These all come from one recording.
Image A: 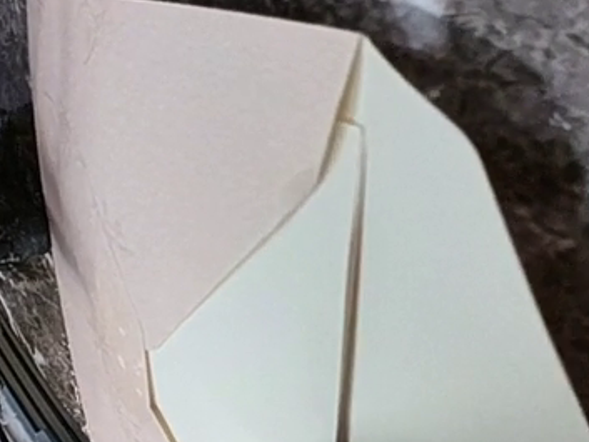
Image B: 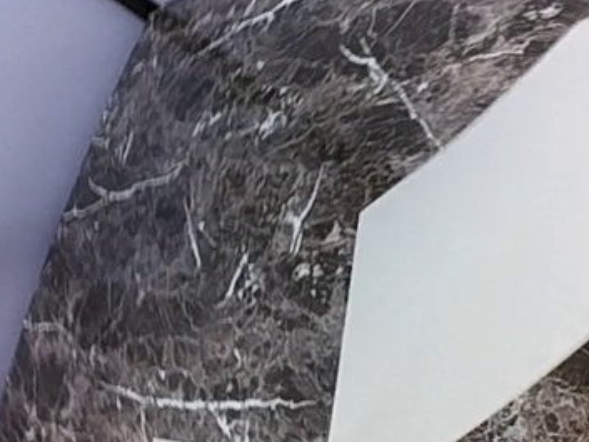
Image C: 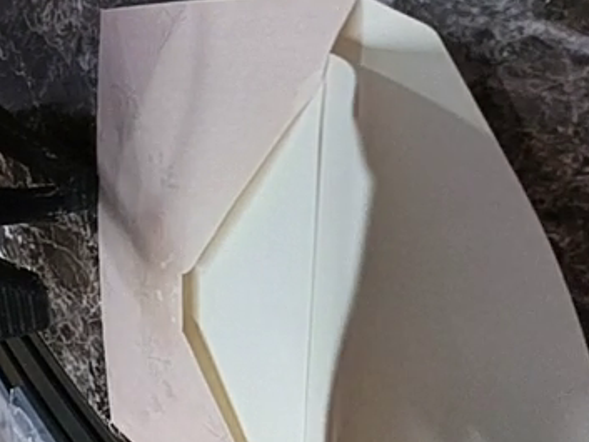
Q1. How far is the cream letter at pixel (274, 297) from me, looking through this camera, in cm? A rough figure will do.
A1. 14 centimeters.

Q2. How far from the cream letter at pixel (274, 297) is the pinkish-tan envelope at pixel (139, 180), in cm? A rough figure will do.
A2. 6 centimeters.

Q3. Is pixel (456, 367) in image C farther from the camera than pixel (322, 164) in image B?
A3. No.

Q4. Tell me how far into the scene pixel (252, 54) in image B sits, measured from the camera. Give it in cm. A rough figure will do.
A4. 58 centimeters.

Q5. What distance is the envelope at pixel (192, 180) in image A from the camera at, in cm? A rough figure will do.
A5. 10 centimeters.

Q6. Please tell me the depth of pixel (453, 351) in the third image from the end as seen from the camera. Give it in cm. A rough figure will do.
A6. 7 centimeters.

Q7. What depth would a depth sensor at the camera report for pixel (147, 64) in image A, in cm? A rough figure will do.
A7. 10 centimeters.

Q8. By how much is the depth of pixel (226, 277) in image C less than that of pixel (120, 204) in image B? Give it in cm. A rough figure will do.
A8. 50 centimeters.

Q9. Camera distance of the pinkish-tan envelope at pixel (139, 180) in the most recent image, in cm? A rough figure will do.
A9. 17 centimeters.

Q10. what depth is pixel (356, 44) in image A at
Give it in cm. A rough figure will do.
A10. 7 centimeters.

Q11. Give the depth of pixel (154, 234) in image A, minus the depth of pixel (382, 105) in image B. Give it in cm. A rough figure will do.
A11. -31 centimeters.

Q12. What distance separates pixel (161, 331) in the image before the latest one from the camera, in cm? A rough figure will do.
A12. 50 centimeters.

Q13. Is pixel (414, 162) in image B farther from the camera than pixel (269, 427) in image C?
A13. Yes.

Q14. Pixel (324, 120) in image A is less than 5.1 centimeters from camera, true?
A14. No.

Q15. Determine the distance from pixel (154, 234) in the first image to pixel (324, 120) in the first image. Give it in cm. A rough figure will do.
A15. 5 centimeters.

